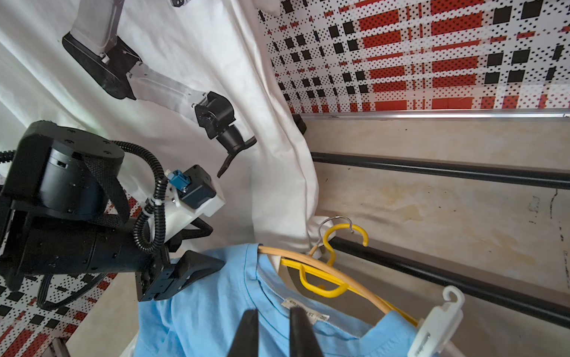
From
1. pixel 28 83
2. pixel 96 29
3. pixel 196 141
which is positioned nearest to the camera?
pixel 28 83

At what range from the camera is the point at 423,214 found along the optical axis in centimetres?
39.6

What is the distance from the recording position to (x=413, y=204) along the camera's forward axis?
411 mm

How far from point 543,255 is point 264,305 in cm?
33.3

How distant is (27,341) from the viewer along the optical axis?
1.727 ft

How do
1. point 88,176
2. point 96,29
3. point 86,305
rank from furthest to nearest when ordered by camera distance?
point 86,305, point 96,29, point 88,176

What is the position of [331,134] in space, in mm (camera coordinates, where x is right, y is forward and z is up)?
(107, 598, 94)

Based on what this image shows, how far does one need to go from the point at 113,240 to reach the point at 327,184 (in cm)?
37.5

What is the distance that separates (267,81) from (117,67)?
0.190 m

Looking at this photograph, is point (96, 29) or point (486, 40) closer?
point (96, 29)

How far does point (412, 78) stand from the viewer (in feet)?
1.727

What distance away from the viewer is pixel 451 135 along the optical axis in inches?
18.21

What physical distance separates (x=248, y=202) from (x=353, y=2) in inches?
14.98

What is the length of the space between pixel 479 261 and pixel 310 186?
9.37 inches

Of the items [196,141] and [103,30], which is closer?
[103,30]

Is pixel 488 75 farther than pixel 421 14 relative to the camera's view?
Yes

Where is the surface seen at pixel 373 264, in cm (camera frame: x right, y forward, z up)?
(13.1, 37.8, -12.1)

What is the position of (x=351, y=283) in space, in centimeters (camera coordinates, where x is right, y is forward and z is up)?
(7.3, 27.9, -10.9)

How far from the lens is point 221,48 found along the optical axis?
34.5 cm

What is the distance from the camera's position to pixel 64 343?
22.26 inches

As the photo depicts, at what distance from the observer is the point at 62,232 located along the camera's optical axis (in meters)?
0.205

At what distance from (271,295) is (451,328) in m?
0.168

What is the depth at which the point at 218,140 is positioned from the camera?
0.395m
